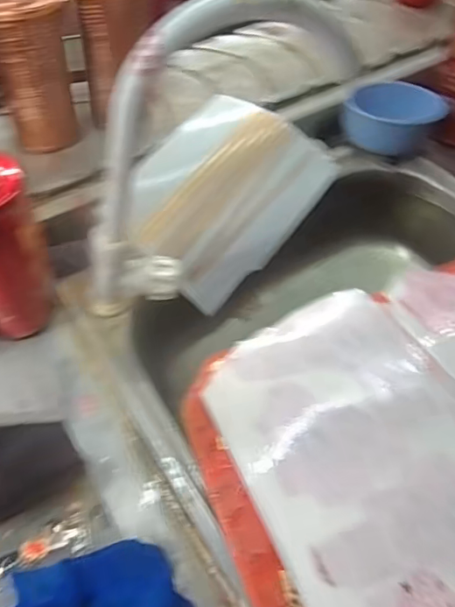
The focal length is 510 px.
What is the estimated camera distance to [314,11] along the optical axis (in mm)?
313

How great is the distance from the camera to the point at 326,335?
1.611 feet

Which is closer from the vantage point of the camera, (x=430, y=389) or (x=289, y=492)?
(x=289, y=492)

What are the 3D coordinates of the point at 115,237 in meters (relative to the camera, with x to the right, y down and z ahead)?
(-0.096, -0.057, 0.423)

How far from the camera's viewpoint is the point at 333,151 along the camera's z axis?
2.155 feet

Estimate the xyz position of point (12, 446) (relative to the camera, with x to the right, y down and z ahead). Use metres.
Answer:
(-0.139, 0.091, 0.327)

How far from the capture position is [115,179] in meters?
0.380

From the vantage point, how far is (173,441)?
43.1 cm

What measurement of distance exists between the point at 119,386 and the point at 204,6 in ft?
1.031

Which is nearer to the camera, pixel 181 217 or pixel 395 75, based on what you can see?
pixel 181 217

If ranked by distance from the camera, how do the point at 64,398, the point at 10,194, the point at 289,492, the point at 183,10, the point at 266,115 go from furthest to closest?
the point at 266,115 > the point at 64,398 > the point at 289,492 > the point at 10,194 > the point at 183,10

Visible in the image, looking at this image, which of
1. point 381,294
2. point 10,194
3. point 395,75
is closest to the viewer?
point 10,194

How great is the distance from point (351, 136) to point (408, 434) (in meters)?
0.368

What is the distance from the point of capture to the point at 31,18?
1.496 feet

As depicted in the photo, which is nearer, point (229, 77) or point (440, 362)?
point (440, 362)

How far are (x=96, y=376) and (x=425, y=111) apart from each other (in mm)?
475

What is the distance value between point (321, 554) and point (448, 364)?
19.7 centimetres

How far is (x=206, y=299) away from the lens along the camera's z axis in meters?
0.554

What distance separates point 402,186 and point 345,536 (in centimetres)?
41.5

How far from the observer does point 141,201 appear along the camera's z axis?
0.529 metres

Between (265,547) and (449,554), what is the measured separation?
0.123 m

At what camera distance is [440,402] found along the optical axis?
17.85 inches

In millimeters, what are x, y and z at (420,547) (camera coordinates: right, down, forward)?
(130, 165, 388)
